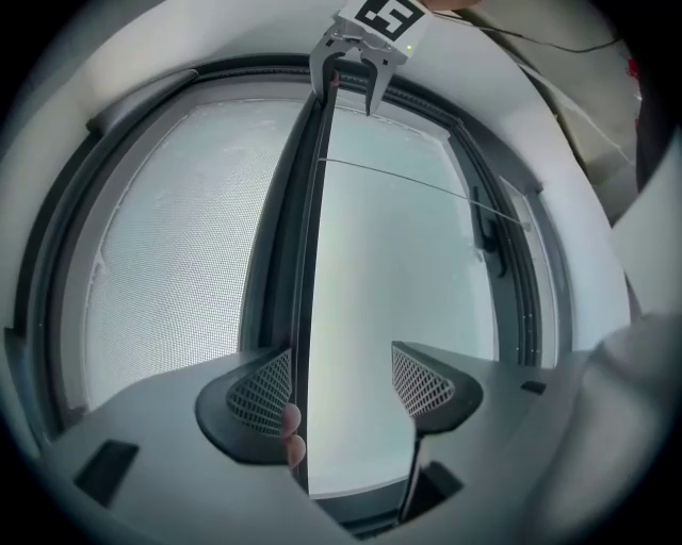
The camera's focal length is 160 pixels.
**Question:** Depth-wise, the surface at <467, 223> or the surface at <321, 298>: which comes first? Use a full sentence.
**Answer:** Depth-wise, of the surface at <467, 223> and the surface at <321, 298>, the nearer is the surface at <321, 298>.

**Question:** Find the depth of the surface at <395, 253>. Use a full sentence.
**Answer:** In camera coordinates, the surface at <395, 253> has a depth of 21.9 centimeters.

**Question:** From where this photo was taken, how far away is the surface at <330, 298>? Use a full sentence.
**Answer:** Looking through the camera, the surface at <330, 298> is about 18.3 centimeters away.

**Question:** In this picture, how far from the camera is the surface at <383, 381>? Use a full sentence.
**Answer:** In this image, the depth of the surface at <383, 381> is roughly 16.6 centimeters.

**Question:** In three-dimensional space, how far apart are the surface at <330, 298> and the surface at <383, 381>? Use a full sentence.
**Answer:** The segment joining the surface at <330, 298> and the surface at <383, 381> has a length of 11.9 centimeters.

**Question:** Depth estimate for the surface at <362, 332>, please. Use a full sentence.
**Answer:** The camera is separated from the surface at <362, 332> by 17.8 centimeters.

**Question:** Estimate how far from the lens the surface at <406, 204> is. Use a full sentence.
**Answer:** Looking through the camera, the surface at <406, 204> is about 25.3 centimeters away.

